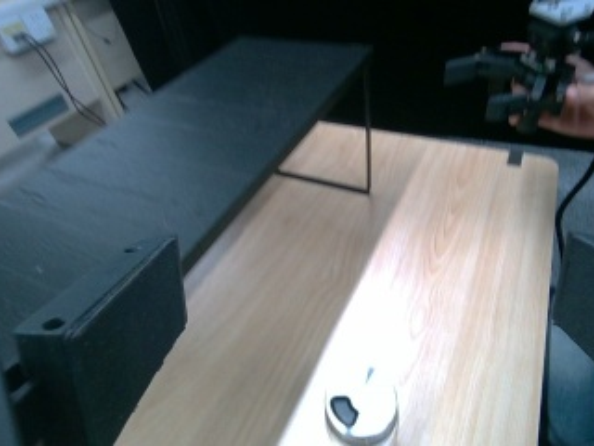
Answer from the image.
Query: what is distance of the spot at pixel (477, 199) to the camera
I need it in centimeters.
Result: Roughly 67.2 centimeters from the viewpoint.
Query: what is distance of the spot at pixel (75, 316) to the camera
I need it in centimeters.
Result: Roughly 6.6 centimeters from the viewpoint.
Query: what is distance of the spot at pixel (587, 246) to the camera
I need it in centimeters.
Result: Roughly 8.1 centimeters from the viewpoint.
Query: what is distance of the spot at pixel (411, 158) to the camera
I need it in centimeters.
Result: Roughly 78.3 centimeters from the viewpoint.
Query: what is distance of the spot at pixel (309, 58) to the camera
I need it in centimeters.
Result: Roughly 63.6 centimeters from the viewpoint.
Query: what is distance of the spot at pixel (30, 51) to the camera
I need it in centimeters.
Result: Roughly 156.5 centimeters from the viewpoint.
